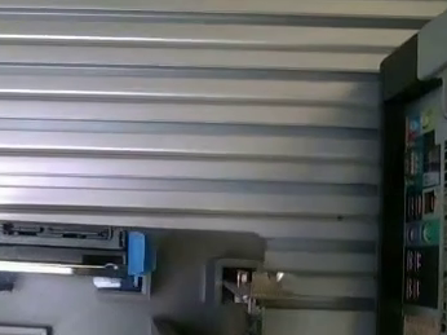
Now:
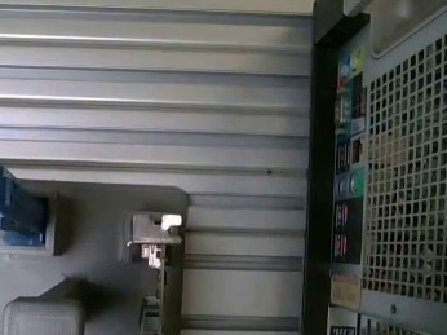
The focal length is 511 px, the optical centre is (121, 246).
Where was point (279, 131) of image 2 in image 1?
[348, 179]
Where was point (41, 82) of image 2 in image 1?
[127, 135]
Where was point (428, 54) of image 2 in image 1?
out of view
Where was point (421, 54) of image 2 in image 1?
out of view
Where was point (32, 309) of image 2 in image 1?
out of view
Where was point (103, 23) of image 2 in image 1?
[184, 81]
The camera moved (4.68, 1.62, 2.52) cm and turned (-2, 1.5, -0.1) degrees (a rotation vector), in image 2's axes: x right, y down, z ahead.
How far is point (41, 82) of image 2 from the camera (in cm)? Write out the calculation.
Match in image 1: (127, 135)
Lens distortion: small
Without the rotation = (127, 135) rotated by (2, -1.5, 0.1) degrees = (114, 116)
Parallax in x = 114 - 41 = 73 px
Pixels from centre = 114 - 121 = -7 px
Depth = (focal length · move right - pixels from centre · move ahead) / parallax = (511 · 4.68 - (-7) · 2.52) / 73 = (2391.48 - (-17.64)) / 73 = 2409.12 / 73 = 33.0 cm
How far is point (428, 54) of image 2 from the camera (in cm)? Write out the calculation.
Match in image 1: out of view, so can't triangulate
Estimated depth ≈ 22.3 cm
